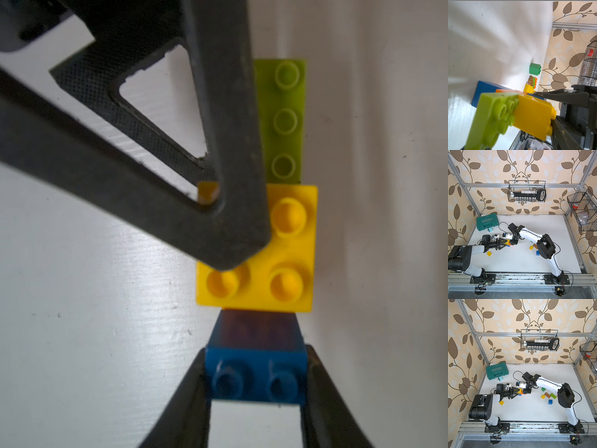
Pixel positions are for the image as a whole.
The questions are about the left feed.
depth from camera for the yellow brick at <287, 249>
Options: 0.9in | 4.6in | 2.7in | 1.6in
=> 2.7in
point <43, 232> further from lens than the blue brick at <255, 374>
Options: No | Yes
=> Yes
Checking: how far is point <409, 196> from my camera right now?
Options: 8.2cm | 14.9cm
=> 14.9cm
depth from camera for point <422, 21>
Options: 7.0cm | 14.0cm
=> 14.0cm
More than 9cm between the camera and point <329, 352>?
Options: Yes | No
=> Yes
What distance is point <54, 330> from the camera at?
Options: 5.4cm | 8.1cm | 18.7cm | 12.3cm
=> 18.7cm
